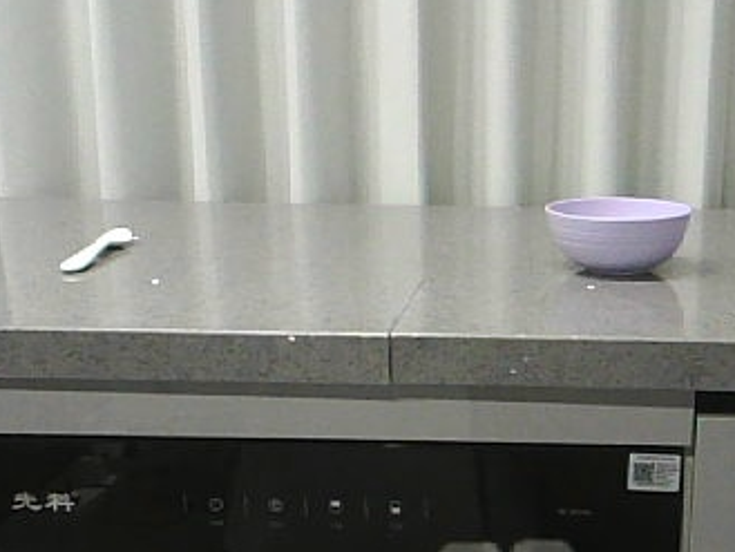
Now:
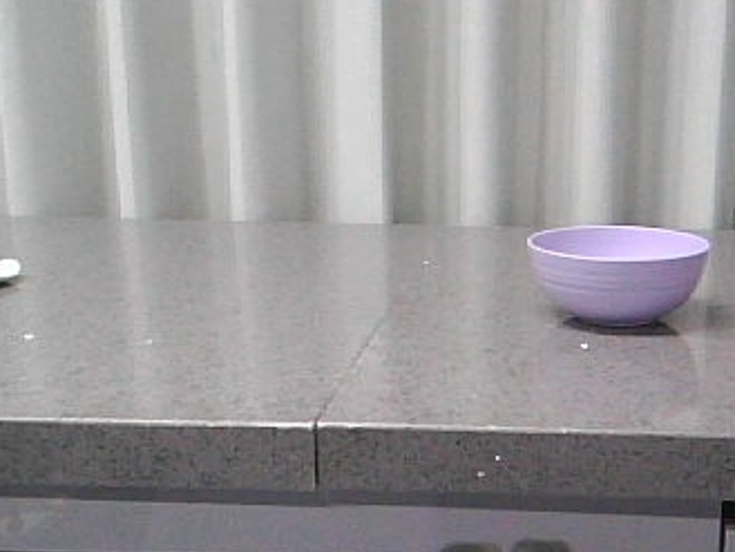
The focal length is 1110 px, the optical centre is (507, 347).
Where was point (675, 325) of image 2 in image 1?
[664, 274]
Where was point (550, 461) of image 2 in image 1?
[565, 361]
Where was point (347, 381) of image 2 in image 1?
[408, 308]
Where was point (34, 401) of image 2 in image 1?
[175, 320]
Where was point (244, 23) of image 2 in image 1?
[303, 34]
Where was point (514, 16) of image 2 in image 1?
[532, 28]
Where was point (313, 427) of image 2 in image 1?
[388, 336]
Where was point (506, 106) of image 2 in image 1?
[525, 104]
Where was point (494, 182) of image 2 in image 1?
[515, 169]
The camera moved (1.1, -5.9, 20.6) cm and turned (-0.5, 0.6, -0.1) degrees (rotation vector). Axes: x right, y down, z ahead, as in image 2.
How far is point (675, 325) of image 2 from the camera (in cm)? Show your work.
In image 1: (664, 274)
Lens distortion: small
Without the rotation = (664, 274) rotated by (0.5, -0.6, 0.1) degrees = (652, 265)
Shift in y = 265 - 325 = -60 px
Pixels from centre = 265 - 347 = -82 px
Depth = (focal length * move down - pixels from centre * move ahead) / shift = (1110 * (-5.9) - (-82) * 20.6) / (-60) = (-6549 - (-1689.2)) / (-60) = -4859.8 / (-60) = 81.0 cm
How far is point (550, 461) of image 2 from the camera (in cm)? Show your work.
In image 1: (565, 361)
Lens distortion: small
Without the rotation = (565, 361) rotated by (0.5, -0.6, 0.1) degrees = (553, 351)
Shift in y = 351 - 461 = -110 px
Pixels from centre = 351 - 347 = 4 px
Depth = (focal length * move down - pixels from centre * move ahead) / shift = (1110 * (-5.9) - 4 * 20.6) / (-110) = (-6549 - 82.4) / (-110) = -6631.4 / (-110) = 60.3 cm
